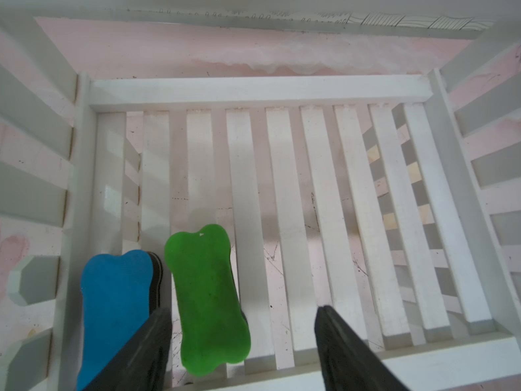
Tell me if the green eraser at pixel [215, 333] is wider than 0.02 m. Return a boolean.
true
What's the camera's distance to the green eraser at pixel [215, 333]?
0.119 m
